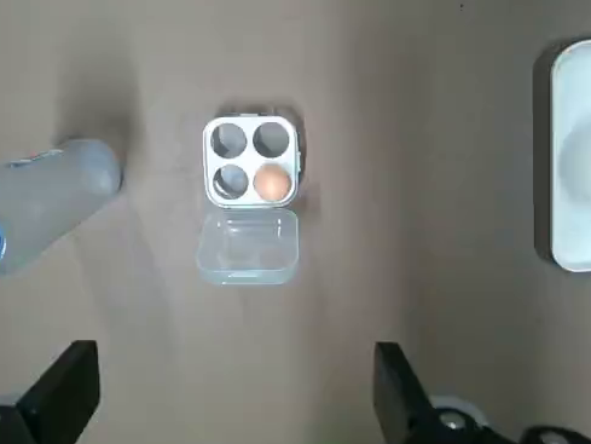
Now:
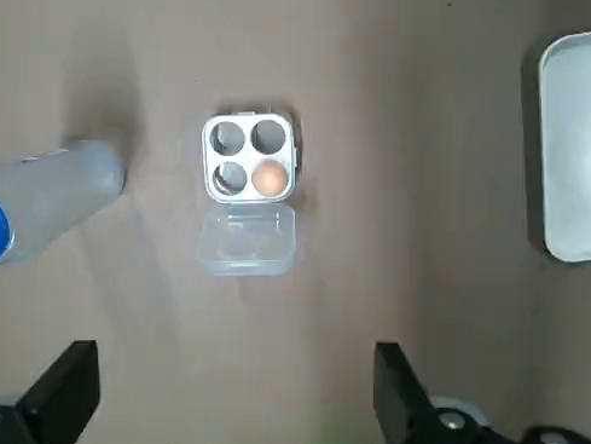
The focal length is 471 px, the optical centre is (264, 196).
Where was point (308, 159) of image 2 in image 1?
[311, 162]
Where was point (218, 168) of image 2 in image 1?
[218, 171]
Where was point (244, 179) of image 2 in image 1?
[246, 183]
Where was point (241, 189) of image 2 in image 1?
[242, 193]
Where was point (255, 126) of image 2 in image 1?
[258, 128]
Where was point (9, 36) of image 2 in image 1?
[1, 30]
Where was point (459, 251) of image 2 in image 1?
[464, 259]
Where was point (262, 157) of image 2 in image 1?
[265, 161]
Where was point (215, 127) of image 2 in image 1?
[216, 129]
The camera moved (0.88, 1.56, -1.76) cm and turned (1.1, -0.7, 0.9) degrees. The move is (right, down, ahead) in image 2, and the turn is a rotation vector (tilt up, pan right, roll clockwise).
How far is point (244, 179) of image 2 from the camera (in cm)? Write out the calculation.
Match in image 1: (246, 183)
Lens distortion: small
Corrected for the turn = (246, 183) rotated by (-1.1, 0.7, -0.9) degrees = (252, 192)
Disparity in y = 192 - 179 = 13 px
Pixels from centre = 192 - 196 = -4 px
Depth = (focal length * move down - pixels from centre * move ahead) / disparity = (471 * 1.56 - (-4) * (-1.76)) / 13 = (734.76 - 7.04) / 13 = 727.72 / 13 = 56.0 cm
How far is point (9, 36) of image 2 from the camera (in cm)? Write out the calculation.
Match in image 1: (1, 30)
Lens distortion: small
Corrected for the turn = (1, 30) rotated by (-1.1, 0.7, -0.9) degrees = (8, 45)
Disparity in y = 45 - 36 = 9 px, too small to triangulate
Depth ~ 55.4 cm
